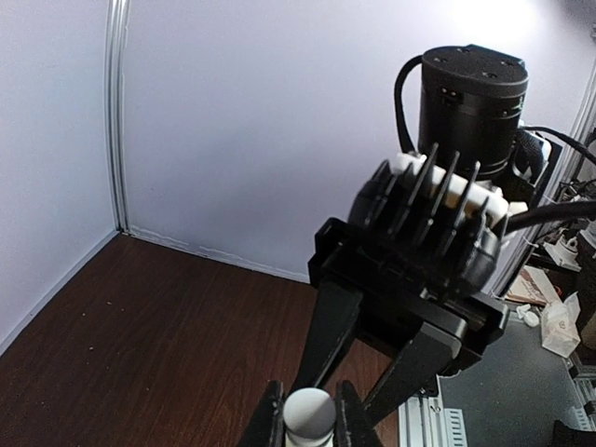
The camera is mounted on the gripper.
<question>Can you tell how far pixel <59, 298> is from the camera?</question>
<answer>approx. 19.6 in</answer>
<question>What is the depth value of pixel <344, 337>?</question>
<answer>approx. 4.8 in</answer>
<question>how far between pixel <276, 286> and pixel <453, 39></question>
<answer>approx. 24.3 in</answer>
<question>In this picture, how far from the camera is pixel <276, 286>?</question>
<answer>approx. 26.6 in</answer>
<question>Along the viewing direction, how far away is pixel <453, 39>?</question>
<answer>approx. 18.0 in</answer>
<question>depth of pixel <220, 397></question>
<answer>approx. 17.0 in</answer>
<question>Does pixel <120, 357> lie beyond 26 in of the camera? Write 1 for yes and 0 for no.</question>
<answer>0</answer>
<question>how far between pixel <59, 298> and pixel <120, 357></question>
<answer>approx. 8.5 in</answer>
